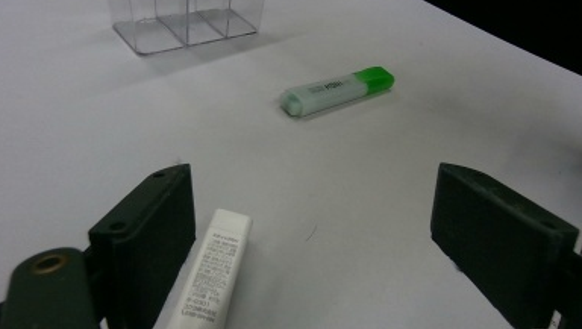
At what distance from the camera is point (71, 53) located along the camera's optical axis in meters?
0.25

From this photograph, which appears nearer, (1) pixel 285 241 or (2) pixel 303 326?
(2) pixel 303 326

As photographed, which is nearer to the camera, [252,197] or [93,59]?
[252,197]

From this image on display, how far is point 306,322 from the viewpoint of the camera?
6.09 inches

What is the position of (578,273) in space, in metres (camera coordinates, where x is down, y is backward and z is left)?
(0.021, -0.063, -0.055)

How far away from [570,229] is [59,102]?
26.0cm

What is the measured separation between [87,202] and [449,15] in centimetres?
55.1

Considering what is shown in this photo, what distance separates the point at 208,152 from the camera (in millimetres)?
212

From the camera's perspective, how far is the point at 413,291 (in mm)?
177

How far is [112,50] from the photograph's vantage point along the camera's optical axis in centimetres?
26.3

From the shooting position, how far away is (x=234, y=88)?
26.4cm

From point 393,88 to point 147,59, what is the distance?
0.22 metres

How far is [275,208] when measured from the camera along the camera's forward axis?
19.4cm

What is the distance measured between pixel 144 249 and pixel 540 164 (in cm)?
33.1

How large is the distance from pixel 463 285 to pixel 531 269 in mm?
136

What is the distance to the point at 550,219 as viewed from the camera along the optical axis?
0.07 metres

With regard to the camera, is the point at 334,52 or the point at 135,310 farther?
the point at 334,52

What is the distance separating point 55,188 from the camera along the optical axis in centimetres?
17.1

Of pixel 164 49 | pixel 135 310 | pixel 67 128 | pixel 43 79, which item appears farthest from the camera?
pixel 164 49

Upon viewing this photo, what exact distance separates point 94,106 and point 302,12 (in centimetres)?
27.1

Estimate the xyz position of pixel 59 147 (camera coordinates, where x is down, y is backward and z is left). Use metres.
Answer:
(-0.010, -0.189, 0.135)

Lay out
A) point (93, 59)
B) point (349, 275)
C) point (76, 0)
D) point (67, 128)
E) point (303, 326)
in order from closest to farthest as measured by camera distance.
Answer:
point (303, 326), point (349, 275), point (67, 128), point (93, 59), point (76, 0)

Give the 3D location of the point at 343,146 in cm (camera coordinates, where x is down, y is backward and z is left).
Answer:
(-1.4, -24.5, -3.9)
